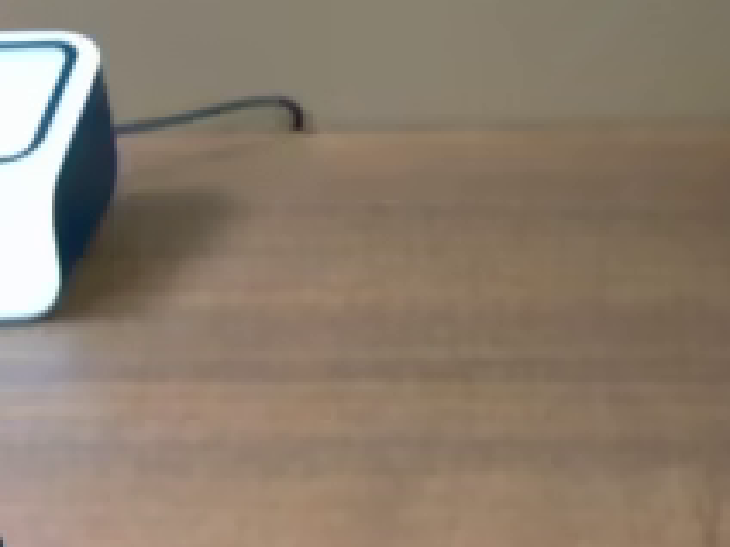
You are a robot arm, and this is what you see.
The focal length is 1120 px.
What depth would a depth sensor at the camera report for the spot at pixel column 532, row 431, in inches? Tell me briefly.

The camera is 15.6 in from the spot at pixel column 532, row 431.

Is the spot at pixel column 518, row 53 nearer than 50 in to the camera or not?

Yes.

If you stretched a string from the spot at pixel column 666, row 208 straight to the spot at pixel column 56, row 469, how long would it be, in inches? Tell me briefly.

About 11.4 in, straight-line.

How far off is the spot at pixel column 311, row 108 from whoever took this picture, in inches? Tell me briefly.

25.3 in or so.

